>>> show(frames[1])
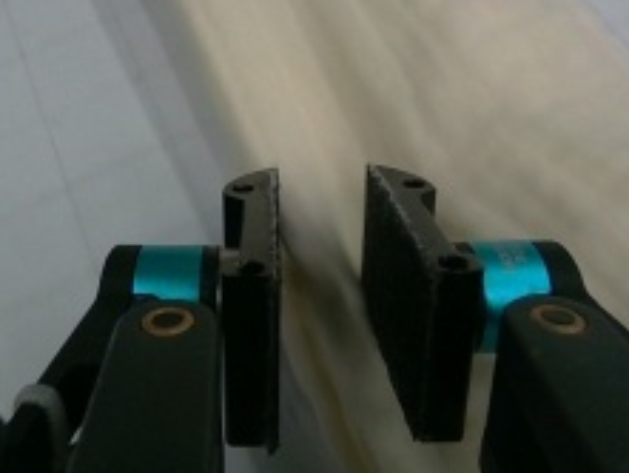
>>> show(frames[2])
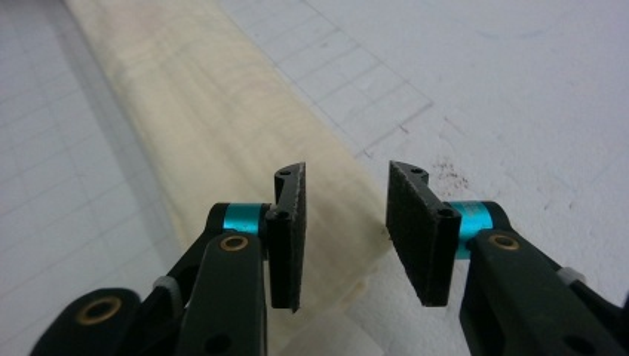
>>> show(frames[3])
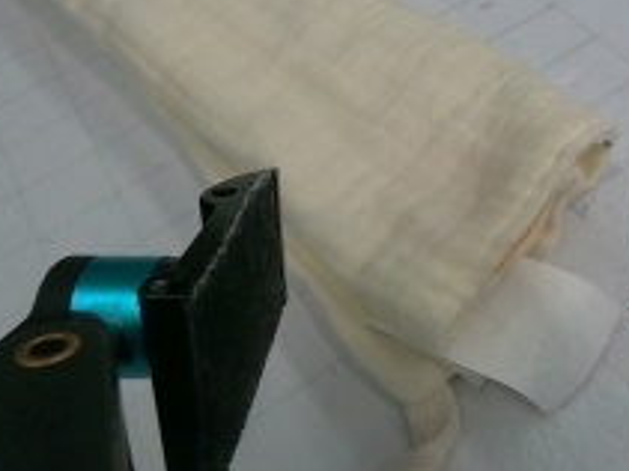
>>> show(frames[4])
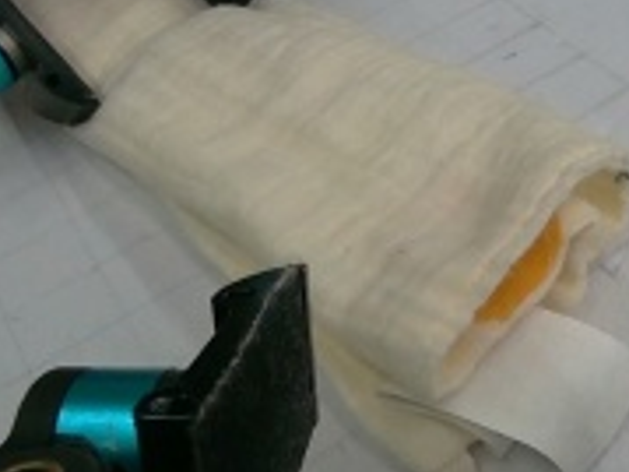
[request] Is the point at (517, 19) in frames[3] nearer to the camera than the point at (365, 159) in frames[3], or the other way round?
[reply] The point at (365, 159) in frames[3].
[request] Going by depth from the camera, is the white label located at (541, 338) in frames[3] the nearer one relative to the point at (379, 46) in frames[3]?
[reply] Yes.
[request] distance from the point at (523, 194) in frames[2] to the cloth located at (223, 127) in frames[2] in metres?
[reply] 0.142 meters.
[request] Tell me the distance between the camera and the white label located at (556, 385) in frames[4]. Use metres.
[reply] 0.149 meters.
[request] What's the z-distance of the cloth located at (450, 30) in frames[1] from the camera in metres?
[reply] 0.134 meters.
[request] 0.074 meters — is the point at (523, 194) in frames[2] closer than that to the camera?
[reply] No.
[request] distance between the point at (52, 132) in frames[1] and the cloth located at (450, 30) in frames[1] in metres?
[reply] 0.090 meters.
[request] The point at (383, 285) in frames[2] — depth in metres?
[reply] 0.126 meters.
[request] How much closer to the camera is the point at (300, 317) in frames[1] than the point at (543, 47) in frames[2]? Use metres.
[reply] 0.083 meters.
